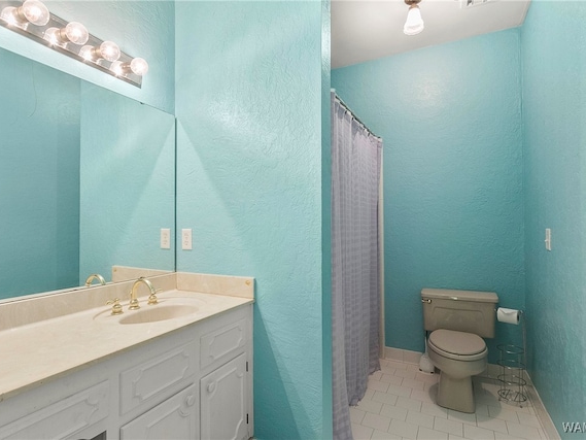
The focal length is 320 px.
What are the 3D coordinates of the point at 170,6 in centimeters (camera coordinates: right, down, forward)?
(-71, -123, 181)

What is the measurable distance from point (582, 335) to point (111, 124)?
2305mm

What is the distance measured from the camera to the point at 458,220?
2616mm

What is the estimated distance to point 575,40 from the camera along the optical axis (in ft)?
4.64

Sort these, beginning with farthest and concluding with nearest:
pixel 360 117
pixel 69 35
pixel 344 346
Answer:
pixel 360 117 > pixel 344 346 > pixel 69 35

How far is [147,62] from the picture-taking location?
169 centimetres

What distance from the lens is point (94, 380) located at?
876 millimetres

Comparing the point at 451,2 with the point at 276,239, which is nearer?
the point at 276,239

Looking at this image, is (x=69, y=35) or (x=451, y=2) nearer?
(x=69, y=35)

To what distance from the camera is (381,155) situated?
2831mm

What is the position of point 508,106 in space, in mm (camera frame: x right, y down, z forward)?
(1624, -858, 2482)

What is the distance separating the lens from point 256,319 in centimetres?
160

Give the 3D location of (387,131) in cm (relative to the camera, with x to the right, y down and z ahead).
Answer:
(83, -78, 284)

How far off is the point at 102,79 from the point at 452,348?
2477 millimetres

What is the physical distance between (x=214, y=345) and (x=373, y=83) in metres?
2.56

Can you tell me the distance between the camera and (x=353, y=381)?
2.11 metres

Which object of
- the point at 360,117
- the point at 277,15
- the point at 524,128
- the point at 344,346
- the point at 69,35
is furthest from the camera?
the point at 360,117

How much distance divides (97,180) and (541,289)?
101 inches

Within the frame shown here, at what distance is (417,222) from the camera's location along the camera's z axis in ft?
9.01

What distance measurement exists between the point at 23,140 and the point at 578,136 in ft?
7.34

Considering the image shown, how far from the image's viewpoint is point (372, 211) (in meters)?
2.66

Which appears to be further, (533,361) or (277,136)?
(533,361)

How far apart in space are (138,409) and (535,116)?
8.59ft
